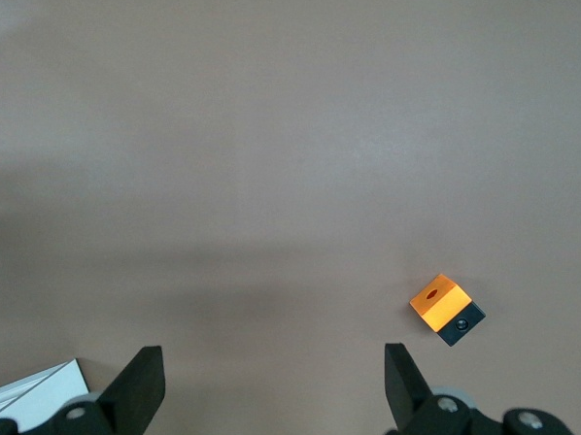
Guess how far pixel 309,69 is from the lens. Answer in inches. Maybe 23.7 inches.
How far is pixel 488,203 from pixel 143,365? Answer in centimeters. Approximately 59.9 centimeters.
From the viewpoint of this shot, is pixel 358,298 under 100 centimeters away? yes
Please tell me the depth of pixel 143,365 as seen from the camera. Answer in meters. 0.139 meters.
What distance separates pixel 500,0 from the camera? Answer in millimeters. The depth is 570 millimeters.
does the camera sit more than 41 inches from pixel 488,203 no
